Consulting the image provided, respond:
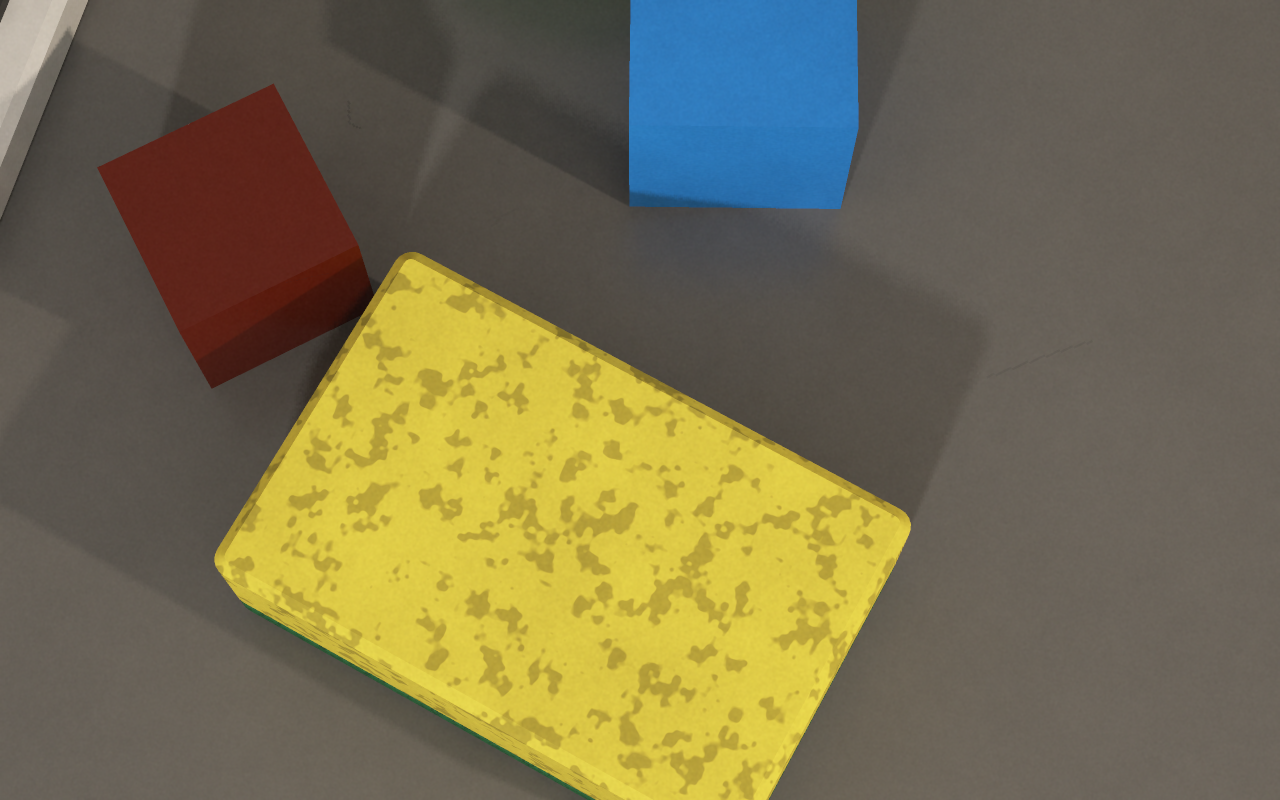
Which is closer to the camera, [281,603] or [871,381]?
[281,603]

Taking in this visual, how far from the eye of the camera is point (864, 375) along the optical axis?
45.7 cm

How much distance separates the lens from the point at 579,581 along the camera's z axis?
16.27 inches

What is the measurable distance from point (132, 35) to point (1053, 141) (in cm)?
17.6

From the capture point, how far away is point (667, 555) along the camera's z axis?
1.360ft

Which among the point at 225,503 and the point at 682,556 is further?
the point at 225,503

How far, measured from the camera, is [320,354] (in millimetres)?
458

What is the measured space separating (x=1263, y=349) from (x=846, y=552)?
0.098 m

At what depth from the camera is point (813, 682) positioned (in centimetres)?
40.8

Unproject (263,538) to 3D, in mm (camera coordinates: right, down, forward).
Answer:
(-63, 23, 415)

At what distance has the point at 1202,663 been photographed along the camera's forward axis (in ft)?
1.451

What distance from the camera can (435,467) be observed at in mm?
419

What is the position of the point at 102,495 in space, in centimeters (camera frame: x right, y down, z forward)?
(-9.7, 1.7, 45.1)

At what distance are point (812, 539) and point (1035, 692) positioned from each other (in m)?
0.056

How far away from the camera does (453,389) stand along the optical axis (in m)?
0.422
